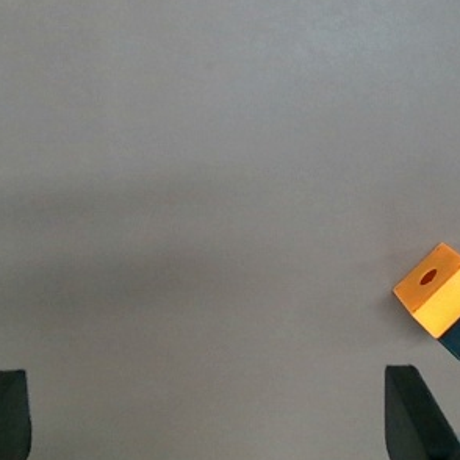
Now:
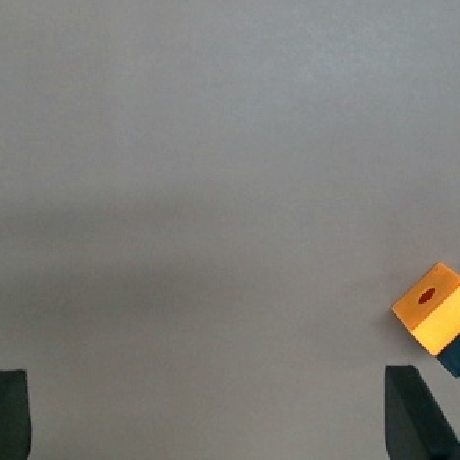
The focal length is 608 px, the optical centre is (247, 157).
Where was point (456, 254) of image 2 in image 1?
[458, 234]
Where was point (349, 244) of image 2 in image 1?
[349, 226]
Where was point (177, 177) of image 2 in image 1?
[171, 161]
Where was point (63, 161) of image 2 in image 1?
[54, 147]
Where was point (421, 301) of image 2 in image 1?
[423, 282]
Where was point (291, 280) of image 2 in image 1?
[290, 264]
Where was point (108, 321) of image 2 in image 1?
[105, 308]
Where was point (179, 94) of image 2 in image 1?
[170, 75]
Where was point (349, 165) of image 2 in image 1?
[347, 144]
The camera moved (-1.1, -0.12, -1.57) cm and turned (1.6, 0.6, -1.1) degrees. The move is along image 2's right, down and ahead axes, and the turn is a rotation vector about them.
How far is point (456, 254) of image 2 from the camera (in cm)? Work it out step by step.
Match in image 1: (458, 234)
Lens distortion: small
With the camera's turn undone = (458, 234) rotated by (-1.6, -0.6, 1.1) degrees = (450, 255)
Disparity in x = 450 − 456 = -6 px, too small to triangulate
Depth by eye ≈ 63.4 cm
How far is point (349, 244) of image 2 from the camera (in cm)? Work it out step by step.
Match in image 1: (349, 226)
Lens distortion: small
With the camera's turn undone = (349, 226) rotated by (-1.6, -0.6, 1.1) degrees = (341, 245)
Disparity in x = 341 − 349 = -8 px, too small to triangulate
Depth by eye ≈ 63.1 cm
